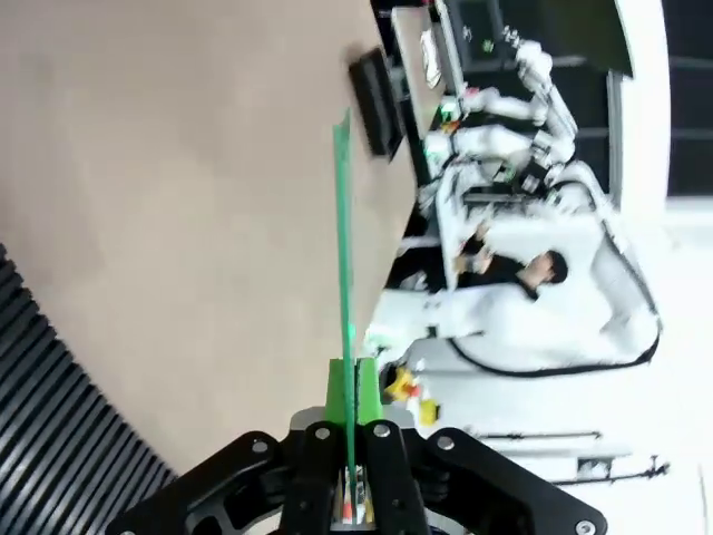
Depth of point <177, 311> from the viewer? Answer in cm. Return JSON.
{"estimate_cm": 26.3}
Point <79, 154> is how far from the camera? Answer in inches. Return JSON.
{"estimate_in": 7.4}
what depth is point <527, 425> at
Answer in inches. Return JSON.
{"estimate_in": 108.2}
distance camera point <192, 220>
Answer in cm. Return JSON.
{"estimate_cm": 28.1}
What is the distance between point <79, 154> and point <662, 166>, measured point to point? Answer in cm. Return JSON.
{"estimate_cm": 540.8}
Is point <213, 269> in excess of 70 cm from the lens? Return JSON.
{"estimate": false}
